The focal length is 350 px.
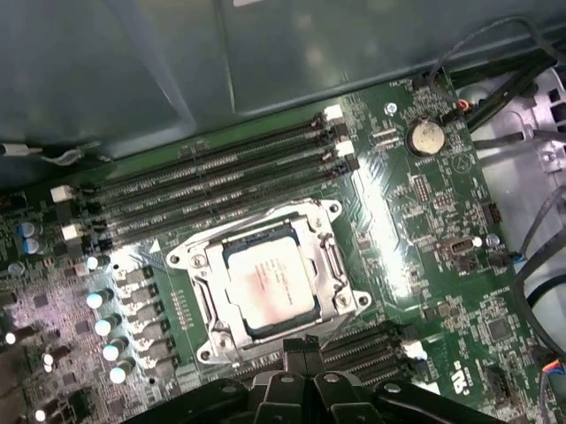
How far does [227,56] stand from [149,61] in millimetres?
28

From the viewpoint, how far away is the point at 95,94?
0.129 metres

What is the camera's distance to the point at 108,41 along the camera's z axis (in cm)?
10.2

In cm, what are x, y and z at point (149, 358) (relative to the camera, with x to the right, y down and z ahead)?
(-7.2, 7.8, 19.1)

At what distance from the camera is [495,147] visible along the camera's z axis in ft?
0.758

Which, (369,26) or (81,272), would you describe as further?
(81,272)

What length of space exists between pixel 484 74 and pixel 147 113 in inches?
8.48

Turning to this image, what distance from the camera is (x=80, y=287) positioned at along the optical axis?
0.190m

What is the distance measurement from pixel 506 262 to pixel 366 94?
12.7 cm

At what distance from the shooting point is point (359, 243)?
8.05 inches

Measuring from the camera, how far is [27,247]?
18.1cm

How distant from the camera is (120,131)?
17.1 cm

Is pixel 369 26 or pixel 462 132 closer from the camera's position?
pixel 369 26

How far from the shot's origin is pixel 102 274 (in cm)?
19.2

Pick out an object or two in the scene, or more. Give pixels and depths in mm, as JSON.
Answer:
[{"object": "round coin battery", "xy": [426, 138], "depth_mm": 205}, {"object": "cpu", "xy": [269, 278], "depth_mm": 191}]

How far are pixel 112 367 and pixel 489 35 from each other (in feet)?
0.909

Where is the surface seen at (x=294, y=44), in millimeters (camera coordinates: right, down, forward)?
(5, -66, 135)
